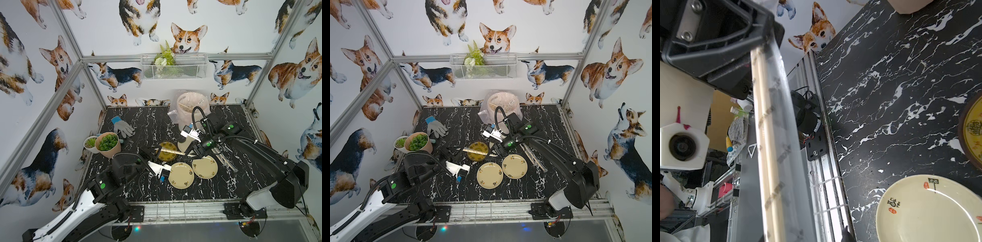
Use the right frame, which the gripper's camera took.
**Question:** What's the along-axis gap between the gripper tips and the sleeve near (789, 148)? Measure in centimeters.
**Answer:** 1.2 centimeters from the fingertips.

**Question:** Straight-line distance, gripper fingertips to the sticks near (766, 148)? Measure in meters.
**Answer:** The gap is 0.056 meters.

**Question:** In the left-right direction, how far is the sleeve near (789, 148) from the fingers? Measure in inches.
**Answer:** It's 0.5 inches left.

